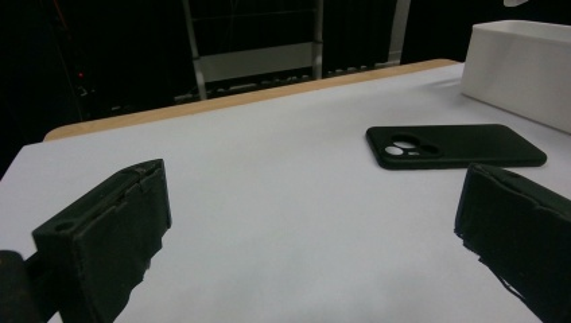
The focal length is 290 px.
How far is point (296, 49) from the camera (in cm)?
182.7
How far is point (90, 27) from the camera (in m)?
1.529
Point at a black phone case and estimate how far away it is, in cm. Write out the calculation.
Pixel: (411, 147)
Edges: (372, 148), (532, 144)
Size in pixels = √((532 - 372)² + (148 - 144)²) = 160 px
Real size ≈ 16.7 cm
Distance from the camera = focal length · real size / size in pixels = 290 · 16.7 / 160 = 30.3 cm
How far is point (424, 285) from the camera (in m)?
0.182
